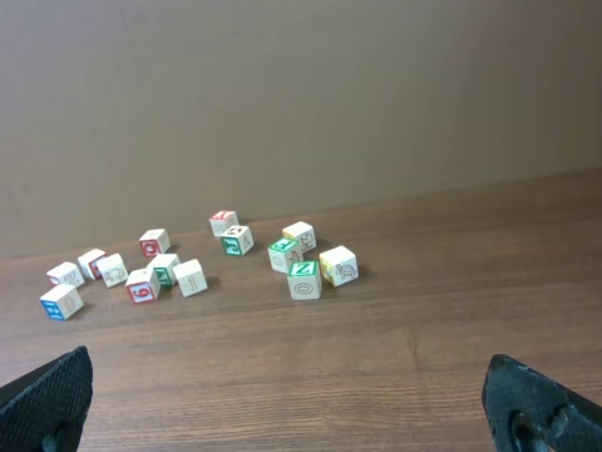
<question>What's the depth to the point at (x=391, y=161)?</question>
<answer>60.0 centimeters</answer>
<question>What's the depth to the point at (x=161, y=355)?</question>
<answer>39.2 centimeters</answer>
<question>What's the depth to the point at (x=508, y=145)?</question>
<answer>58.5 centimeters</answer>
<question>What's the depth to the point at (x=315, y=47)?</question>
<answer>53.0 centimeters</answer>
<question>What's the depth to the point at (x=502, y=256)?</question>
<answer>44.1 centimeters</answer>
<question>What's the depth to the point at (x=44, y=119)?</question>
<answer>57.6 centimeters</answer>
